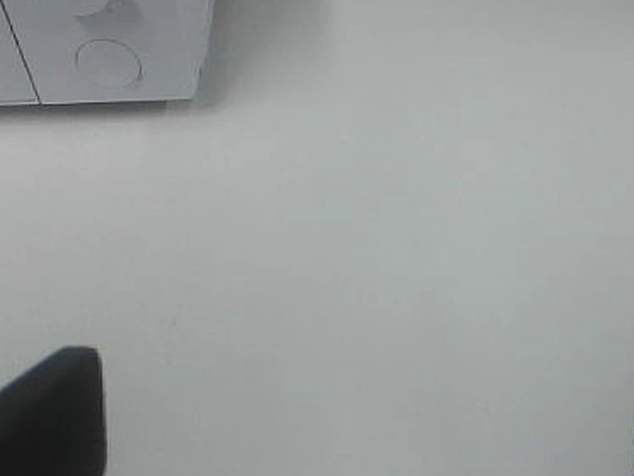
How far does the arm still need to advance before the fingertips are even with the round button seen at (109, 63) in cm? 38.6 cm
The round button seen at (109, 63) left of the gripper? yes
